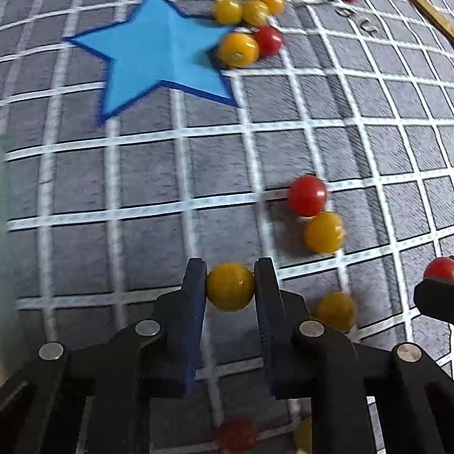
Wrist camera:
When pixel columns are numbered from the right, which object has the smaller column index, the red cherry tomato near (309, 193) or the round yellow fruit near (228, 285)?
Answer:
The red cherry tomato
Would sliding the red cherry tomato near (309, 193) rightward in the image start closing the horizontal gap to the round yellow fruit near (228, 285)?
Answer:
No
